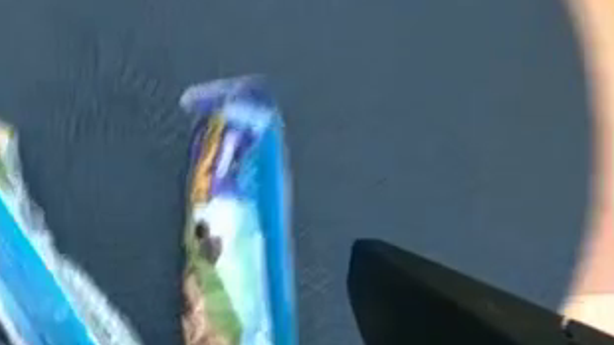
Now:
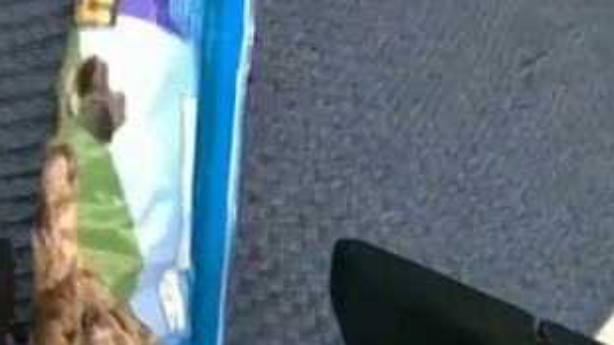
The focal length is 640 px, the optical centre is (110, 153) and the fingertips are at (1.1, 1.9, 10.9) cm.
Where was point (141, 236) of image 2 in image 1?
[240, 313]
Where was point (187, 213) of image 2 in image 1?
[265, 298]
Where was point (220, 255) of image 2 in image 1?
[289, 320]
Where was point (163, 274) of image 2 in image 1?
[255, 334]
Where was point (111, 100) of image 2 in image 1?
[214, 241]
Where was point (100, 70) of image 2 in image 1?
[205, 226]
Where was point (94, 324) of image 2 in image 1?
out of view
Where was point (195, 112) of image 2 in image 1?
[261, 239]
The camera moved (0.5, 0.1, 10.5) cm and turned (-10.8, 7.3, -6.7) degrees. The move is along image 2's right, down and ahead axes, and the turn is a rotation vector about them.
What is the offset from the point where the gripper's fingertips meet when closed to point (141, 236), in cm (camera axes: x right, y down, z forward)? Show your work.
In image 1: (240, 313)
Lens distortion: small, but there's too little parallax to triangulate reliably
Estimated depth ≈ 10.7 cm
Right of the camera = (x - centre x) * depth / focal length = (141 - 110) * 10.7 / 640 = 0.5 cm
Down from the camera = (y - centre y) * depth / focal length = (236 - 153) * 10.7 / 640 = 1.4 cm
Offset = (right, down, depth) - fingertips = (0.5, 1.4, 10.7) - (1.1, 1.9, 10.9) = (-0.6, -0.5, -0.2) cm
Would the fingertips close on that exact spot? yes
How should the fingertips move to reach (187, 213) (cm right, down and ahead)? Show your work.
In image 1: (265, 298)
Lens distortion: small, but there's too little parallax to triangulate reliably
Estimated depth ≈ 11.3 cm
Right of the camera = (x - centre x) * depth / focal length = (187 - 110) * 11.3 / 640 = 1.4 cm
Down from the camera = (y - centre y) * depth / focal length = (213 - 153) * 11.3 / 640 = 1.1 cm
Offset = (right, down, depth) - fingertips = (1.4, 1.1, 11.3) - (1.1, 1.9, 10.9) = (0.3, -0.8, 0.4) cm
Would the fingertips close on that exact spot? maybe
